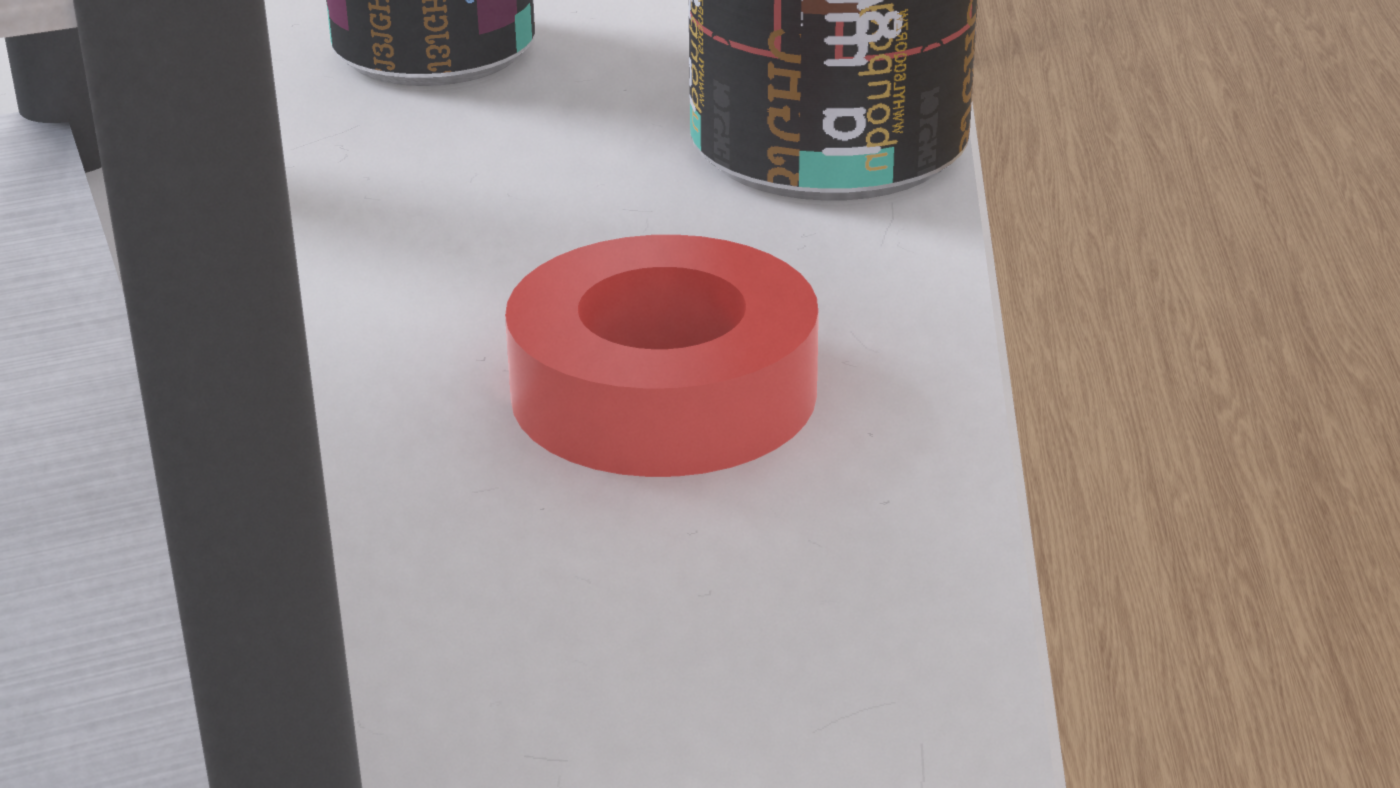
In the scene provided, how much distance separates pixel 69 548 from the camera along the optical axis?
0.35 metres

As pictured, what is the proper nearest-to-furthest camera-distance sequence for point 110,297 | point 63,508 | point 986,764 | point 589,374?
1. point 986,764
2. point 63,508
3. point 589,374
4. point 110,297

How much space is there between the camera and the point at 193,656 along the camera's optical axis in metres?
0.28

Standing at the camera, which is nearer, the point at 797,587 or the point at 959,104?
the point at 797,587

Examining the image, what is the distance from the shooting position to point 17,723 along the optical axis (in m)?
0.32

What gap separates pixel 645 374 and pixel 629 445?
0.044 feet

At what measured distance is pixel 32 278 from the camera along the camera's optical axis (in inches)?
17.12

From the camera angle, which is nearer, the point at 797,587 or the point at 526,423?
the point at 797,587

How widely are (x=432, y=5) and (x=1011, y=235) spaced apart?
160.9 centimetres

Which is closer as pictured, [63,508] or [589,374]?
[63,508]

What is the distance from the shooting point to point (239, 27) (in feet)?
0.76

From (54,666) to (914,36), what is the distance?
234 mm

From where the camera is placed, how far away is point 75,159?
48.2 cm

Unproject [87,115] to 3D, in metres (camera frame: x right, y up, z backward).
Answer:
(-0.142, 0.065, -0.501)

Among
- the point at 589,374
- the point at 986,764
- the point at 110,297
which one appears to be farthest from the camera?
the point at 110,297

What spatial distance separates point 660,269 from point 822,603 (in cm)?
9.0

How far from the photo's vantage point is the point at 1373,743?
1462 mm

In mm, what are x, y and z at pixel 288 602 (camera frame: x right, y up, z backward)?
(-51, -26, -270)

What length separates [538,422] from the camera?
40.2cm

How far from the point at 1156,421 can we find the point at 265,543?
1.61 metres

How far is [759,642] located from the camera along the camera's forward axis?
1.161 ft

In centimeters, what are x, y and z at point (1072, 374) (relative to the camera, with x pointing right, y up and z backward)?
(32.3, 1.7, -187.6)

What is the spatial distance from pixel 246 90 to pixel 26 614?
0.14 meters
